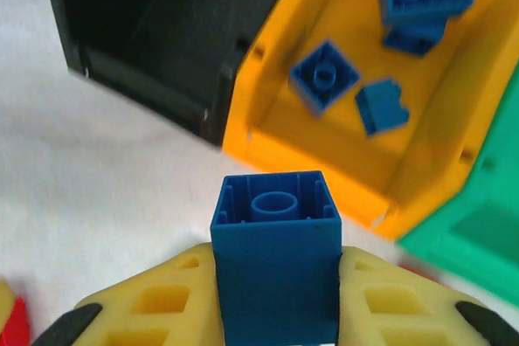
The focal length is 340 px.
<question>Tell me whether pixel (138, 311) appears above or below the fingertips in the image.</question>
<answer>Below</answer>
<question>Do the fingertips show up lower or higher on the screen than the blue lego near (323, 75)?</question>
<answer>Lower</answer>
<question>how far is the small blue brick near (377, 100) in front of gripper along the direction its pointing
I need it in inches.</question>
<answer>5.2 in</answer>
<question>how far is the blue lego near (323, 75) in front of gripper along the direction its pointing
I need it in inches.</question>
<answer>5.7 in</answer>
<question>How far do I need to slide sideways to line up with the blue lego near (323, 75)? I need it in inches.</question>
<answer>Right by 1.2 in</answer>
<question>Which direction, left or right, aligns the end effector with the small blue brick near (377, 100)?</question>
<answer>Right</answer>
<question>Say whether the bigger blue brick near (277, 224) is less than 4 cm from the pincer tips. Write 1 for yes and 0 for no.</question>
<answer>1</answer>
